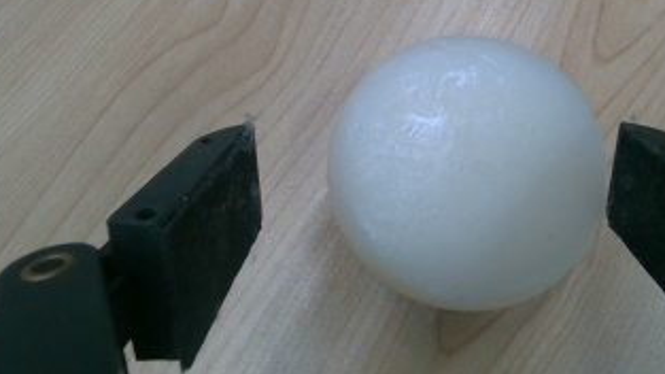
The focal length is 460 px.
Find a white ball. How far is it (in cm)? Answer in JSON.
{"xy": [466, 168], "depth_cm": 10.0}
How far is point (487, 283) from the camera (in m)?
0.096
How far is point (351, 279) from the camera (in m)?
0.131
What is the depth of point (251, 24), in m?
0.158
